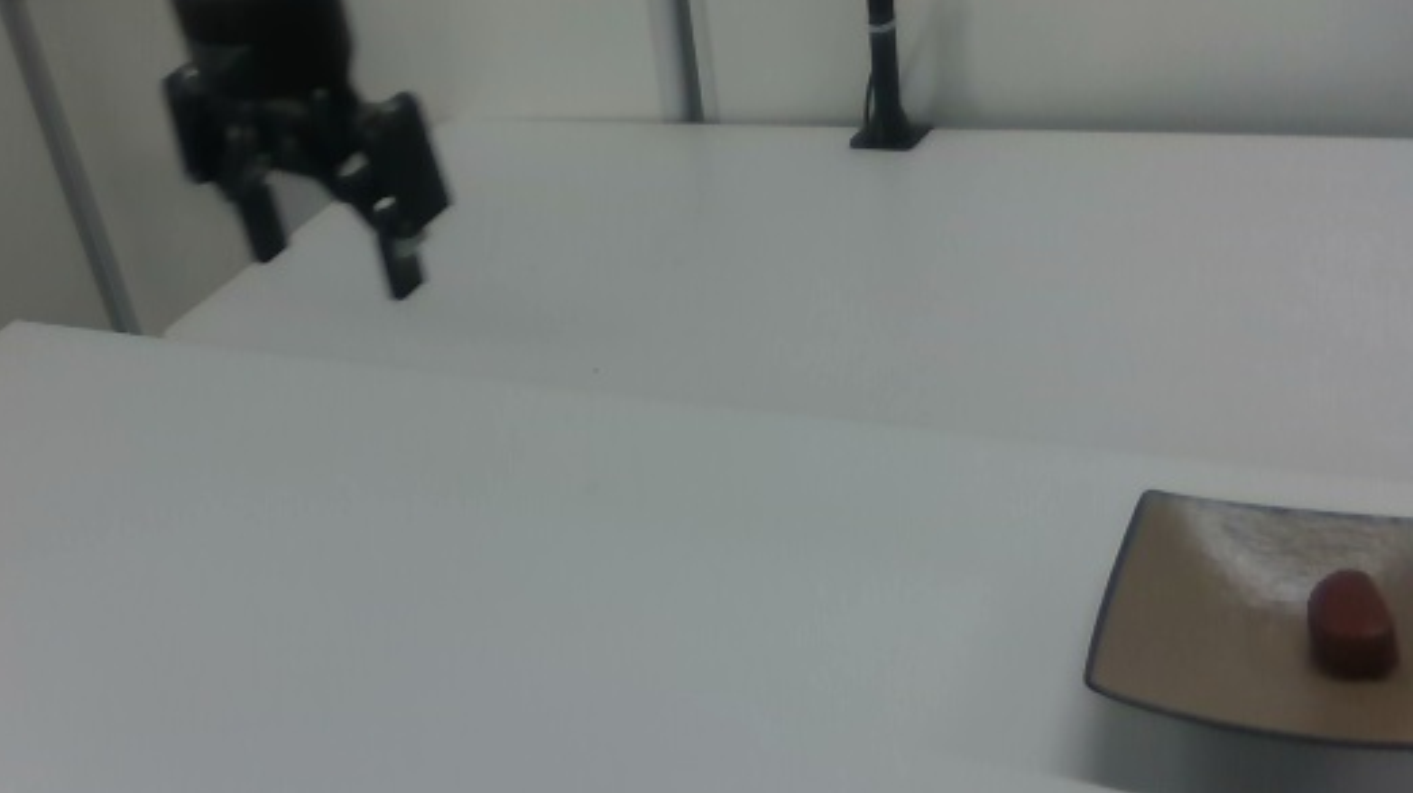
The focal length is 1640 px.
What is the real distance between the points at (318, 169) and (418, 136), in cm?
5.1
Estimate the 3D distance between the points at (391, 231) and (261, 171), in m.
0.100
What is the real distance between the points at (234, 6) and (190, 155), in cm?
12.8
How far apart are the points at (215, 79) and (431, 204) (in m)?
0.111
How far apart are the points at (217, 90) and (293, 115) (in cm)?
3.9
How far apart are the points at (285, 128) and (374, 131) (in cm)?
5.2
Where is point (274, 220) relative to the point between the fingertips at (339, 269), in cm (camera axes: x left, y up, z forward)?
3.5, 2.7, 1.5
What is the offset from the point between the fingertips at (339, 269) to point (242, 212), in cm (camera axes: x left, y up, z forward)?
4.9, 2.8, -0.4
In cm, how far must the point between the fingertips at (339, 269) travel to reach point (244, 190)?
6.1
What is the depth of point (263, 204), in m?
0.836
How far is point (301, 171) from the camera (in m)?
0.778
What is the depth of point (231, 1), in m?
0.710
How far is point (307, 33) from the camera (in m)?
0.718
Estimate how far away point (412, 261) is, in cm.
78.8
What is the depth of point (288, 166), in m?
0.782
